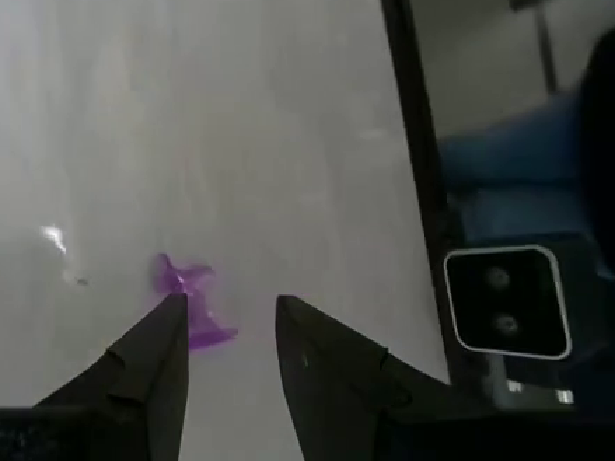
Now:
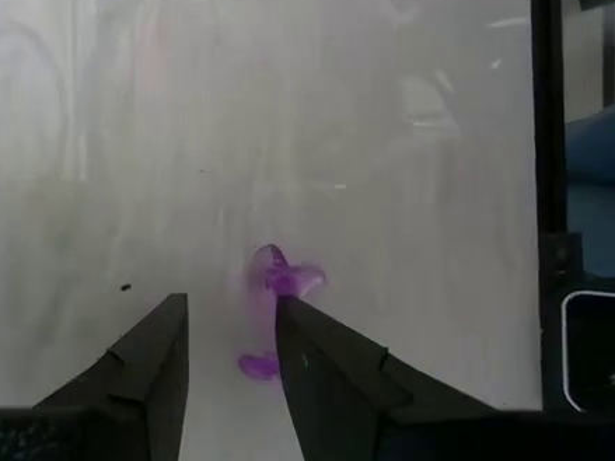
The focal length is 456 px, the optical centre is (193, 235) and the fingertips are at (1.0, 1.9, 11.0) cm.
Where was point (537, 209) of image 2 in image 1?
[418, 199]
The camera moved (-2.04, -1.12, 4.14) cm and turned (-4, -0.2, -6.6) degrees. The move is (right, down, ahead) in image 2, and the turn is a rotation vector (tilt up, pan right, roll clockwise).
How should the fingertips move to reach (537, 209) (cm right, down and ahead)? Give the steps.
Match in image 1: (418, 199)
Lens distortion: small
With the camera's turn undone = (418, 199) rotated by (4, 0.2, 6.6) degrees = (426, 193)
Disparity in x = 426 - 537 = -111 px
Pixels from centre = 426 - 193 = 233 px
Depth = (focal length * move right - pixels from centre * move ahead) / disparity = (456 * (-2.04) - 233 * 4.14) / (-111) = (-930.24 - 964.62) / (-111) = -1894.86 / (-111) = 17.1 cm
Right of the camera ≈ 13.1 cm
Down from the camera ≈ -1.0 cm
From the fingertips = (right, down, depth) - fingertips = (13.1, -1.0, 17.1) - (1.0, 1.9, 11.0) = (12.1, -2.9, 6.1) cm
Would closing now pinch that exact spot? no
